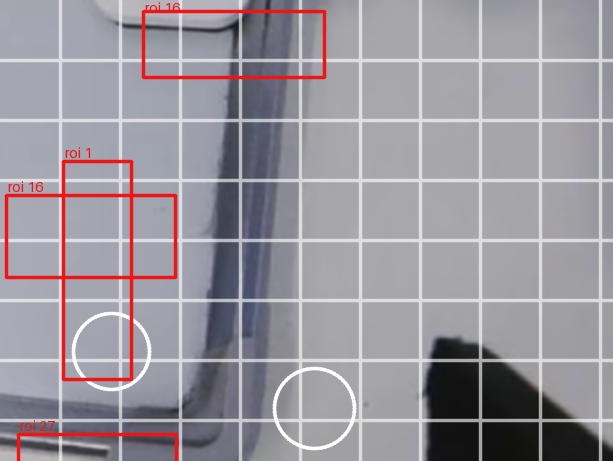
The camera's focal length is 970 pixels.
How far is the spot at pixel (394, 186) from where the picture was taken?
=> The range from the camera to the spot at pixel (394, 186) is 0.364m.
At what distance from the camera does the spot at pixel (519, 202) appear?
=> The spot at pixel (519, 202) lies at roughly 0.365m from the camera.
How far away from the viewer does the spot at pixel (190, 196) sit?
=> Looking through the camera, the spot at pixel (190, 196) is about 0.350m away.
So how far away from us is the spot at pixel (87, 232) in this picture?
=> Looking through the camera, the spot at pixel (87, 232) is about 0.347m away.
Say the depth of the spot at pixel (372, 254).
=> From the lens, the spot at pixel (372, 254) is about 0.359m away.
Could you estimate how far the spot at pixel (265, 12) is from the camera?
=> The depth at the spot at pixel (265, 12) is 0.363m.
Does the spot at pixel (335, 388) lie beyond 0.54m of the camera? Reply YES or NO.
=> NO
